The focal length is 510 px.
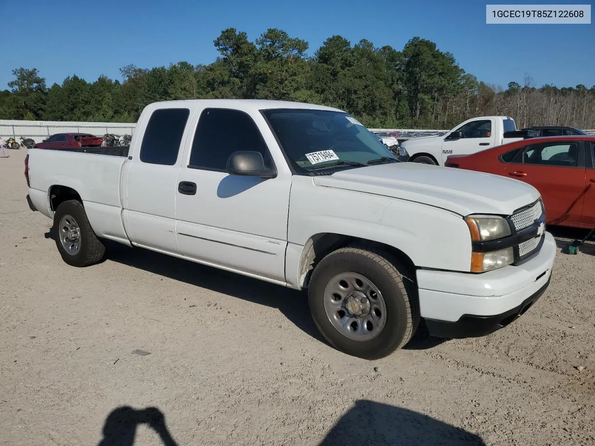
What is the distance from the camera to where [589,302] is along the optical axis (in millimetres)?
5082

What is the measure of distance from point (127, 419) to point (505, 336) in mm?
3086

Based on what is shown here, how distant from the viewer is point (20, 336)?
4.35 m

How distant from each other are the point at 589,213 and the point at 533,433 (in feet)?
16.5

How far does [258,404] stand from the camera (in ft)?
10.8

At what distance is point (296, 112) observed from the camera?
187 inches

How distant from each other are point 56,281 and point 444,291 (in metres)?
4.44

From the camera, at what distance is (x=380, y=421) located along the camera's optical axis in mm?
3139

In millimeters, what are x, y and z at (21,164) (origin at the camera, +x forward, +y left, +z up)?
(24516, 13362, 2843)

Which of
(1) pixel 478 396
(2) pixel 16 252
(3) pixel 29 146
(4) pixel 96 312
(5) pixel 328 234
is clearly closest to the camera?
(1) pixel 478 396

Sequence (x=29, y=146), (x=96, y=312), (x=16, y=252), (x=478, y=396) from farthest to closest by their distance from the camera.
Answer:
(x=29, y=146) → (x=16, y=252) → (x=96, y=312) → (x=478, y=396)

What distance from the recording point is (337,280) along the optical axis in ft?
12.7

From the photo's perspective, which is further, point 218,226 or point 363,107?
point 363,107

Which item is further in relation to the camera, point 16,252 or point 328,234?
point 16,252

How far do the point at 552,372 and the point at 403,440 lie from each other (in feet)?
4.80

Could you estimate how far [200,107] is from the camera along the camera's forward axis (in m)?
4.89

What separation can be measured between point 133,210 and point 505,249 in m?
3.56

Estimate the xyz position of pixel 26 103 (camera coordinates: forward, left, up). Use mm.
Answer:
(75812, 40486, 17828)

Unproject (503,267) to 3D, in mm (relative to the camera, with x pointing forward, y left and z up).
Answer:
(3475, -1413, -304)

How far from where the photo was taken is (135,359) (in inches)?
154

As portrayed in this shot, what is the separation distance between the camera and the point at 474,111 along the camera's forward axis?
48781 mm

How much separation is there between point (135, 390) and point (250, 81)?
6122cm

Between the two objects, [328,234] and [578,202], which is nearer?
[328,234]
